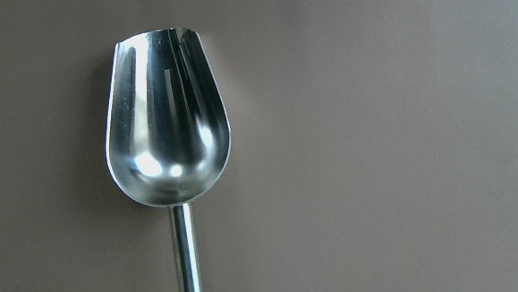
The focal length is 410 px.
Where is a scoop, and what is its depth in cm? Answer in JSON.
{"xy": [167, 146], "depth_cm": 33.5}
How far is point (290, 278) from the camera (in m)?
0.36
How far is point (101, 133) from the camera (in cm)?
35.9
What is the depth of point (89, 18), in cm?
36.0
